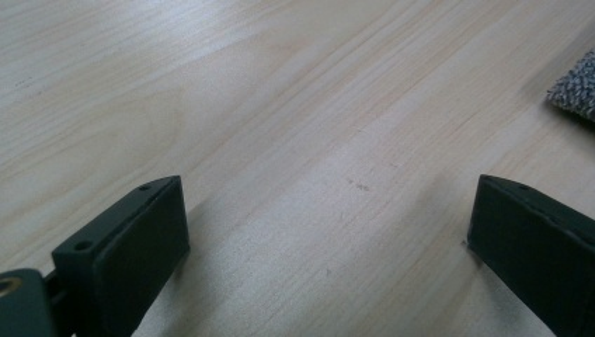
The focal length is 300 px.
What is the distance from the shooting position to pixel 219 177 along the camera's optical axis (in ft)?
0.349

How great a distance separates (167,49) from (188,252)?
0.093 m

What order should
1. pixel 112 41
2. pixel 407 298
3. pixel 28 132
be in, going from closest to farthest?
pixel 407 298, pixel 28 132, pixel 112 41

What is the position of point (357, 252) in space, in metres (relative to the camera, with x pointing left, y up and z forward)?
(-0.019, -0.026, 0.094)

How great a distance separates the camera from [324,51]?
136mm

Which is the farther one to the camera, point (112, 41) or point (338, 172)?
point (112, 41)

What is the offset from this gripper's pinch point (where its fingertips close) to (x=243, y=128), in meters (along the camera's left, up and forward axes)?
(0.031, 0.022, 0.004)

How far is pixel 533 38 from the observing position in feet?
0.460

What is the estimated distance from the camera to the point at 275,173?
0.351 ft

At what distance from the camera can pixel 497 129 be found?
0.381 ft

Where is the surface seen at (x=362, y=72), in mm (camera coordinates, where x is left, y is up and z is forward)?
(-28, 41, 130)

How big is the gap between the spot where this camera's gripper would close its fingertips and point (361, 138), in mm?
23

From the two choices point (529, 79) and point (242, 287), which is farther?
point (529, 79)

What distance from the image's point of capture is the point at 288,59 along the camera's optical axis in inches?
5.24

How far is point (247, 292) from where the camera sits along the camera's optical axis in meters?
0.089

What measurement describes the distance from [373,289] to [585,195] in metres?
0.082

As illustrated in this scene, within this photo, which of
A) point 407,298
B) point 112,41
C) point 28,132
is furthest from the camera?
point 112,41

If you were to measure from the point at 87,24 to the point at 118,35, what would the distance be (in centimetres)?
1.9

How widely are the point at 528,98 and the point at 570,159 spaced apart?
0.094 ft

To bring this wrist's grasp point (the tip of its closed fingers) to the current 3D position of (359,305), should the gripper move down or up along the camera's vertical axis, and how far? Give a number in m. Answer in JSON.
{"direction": "down", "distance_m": 0.033}

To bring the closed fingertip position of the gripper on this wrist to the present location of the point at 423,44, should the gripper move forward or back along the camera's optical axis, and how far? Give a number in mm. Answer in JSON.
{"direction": "forward", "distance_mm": 26}

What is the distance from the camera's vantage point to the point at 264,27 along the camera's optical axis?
143 millimetres

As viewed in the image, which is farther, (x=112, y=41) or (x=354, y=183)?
(x=112, y=41)

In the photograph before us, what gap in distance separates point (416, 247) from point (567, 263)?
0.042 meters

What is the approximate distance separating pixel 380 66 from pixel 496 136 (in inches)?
2.10

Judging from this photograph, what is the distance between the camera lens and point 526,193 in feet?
0.228

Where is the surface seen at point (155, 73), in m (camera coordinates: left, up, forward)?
(0.060, 0.040, 0.129)
